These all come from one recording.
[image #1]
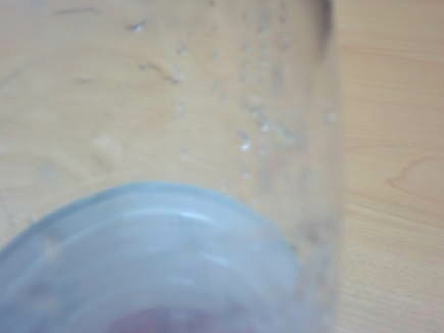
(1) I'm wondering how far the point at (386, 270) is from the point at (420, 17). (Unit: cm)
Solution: roughly 37.7 centimetres
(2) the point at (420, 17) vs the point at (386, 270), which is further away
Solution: the point at (420, 17)
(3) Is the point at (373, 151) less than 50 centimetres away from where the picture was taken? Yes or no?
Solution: yes
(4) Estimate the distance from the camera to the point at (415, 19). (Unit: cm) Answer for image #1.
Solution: roughly 51.6 centimetres
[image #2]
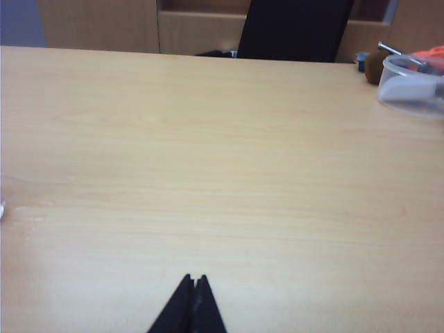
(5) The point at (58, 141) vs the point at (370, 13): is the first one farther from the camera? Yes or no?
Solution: no
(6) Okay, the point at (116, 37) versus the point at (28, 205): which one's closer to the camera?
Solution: the point at (28, 205)
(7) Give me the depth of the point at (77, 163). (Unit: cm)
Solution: roughly 38.5 centimetres
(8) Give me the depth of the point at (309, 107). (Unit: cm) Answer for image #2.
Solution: roughly 58.3 centimetres
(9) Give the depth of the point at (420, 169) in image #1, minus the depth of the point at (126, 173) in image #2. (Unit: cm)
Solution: -6.3 centimetres
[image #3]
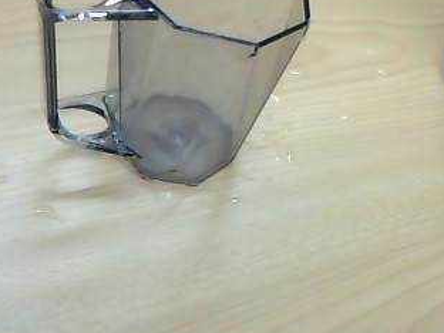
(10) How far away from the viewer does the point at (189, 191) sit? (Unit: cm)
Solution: roughly 31.9 centimetres
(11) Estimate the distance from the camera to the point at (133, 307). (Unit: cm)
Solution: roughly 27.7 centimetres
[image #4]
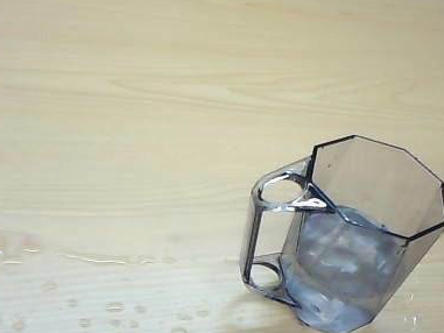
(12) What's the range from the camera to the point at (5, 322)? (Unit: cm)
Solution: roughly 29.9 centimetres
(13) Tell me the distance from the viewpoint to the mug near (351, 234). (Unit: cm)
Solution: roughly 26.0 centimetres
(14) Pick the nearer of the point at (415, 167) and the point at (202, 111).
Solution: the point at (415, 167)
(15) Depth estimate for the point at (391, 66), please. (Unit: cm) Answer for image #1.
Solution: roughly 42.8 centimetres
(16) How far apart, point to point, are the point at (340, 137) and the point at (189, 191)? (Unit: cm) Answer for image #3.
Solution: roughly 9.9 centimetres
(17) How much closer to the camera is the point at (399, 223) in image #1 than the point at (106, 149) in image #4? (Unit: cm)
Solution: 14.7 centimetres
